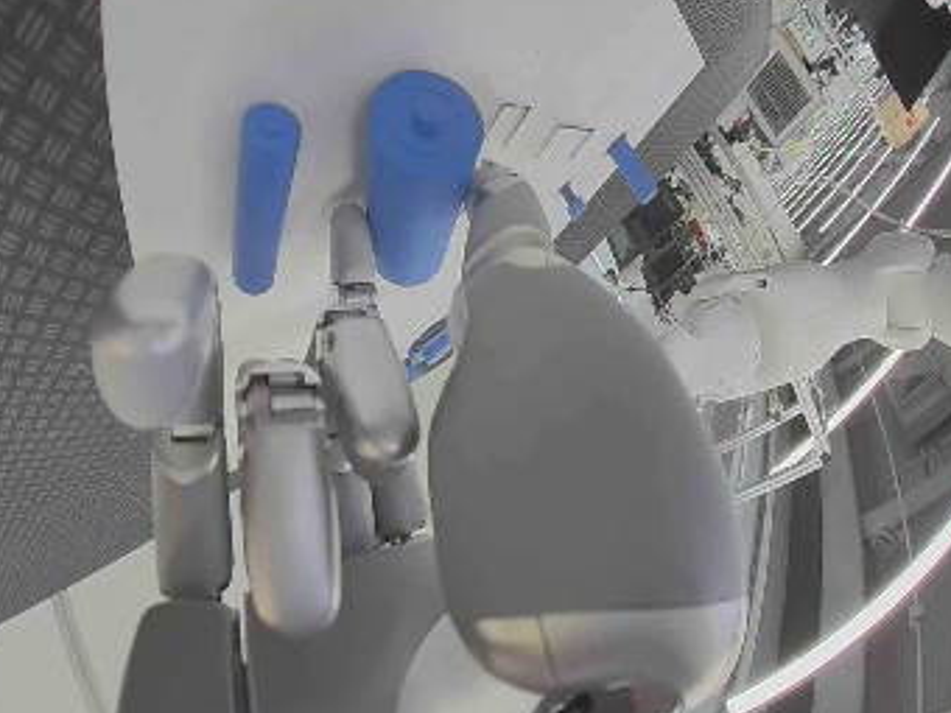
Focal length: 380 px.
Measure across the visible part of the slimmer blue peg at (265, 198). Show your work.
True size ≈ 4.9 cm
Edges: (258, 295), (273, 106)
Size in the image = sqrt((273 - 258)^2 + (295 - 106)^2) = 190 px
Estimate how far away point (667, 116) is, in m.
0.325
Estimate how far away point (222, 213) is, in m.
0.097
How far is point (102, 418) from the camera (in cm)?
12.9
